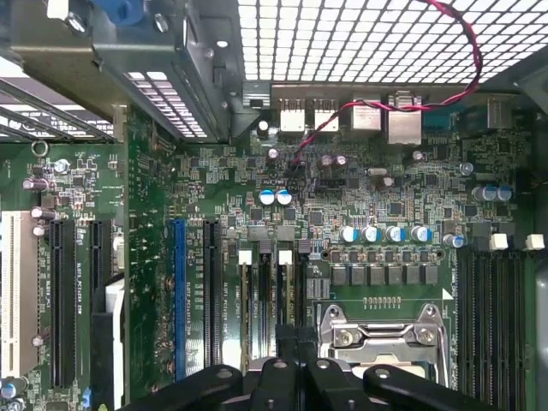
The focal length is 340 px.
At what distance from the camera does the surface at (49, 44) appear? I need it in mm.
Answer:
Roughly 81 millimeters
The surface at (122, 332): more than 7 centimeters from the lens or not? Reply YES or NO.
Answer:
YES
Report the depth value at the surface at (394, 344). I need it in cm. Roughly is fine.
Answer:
Roughly 19 centimeters
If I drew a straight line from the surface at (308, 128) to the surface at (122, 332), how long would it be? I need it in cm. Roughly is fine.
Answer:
Roughly 13 centimeters
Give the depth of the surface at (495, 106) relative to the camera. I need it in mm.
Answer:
Roughly 172 millimeters
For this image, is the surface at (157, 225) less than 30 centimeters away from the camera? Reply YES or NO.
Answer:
YES
